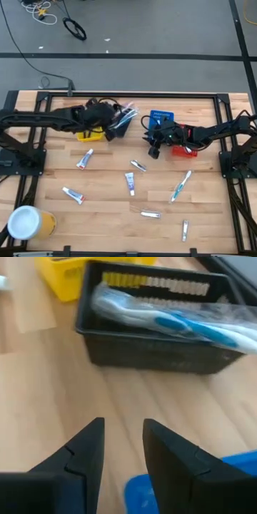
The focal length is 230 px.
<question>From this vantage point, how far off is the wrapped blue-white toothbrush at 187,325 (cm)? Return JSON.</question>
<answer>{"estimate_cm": 19.0}</answer>
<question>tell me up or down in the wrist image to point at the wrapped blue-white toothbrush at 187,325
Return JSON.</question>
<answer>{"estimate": "up"}</answer>
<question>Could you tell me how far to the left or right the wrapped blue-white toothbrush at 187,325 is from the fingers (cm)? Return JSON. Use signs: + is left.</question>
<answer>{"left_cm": -5.6}</answer>
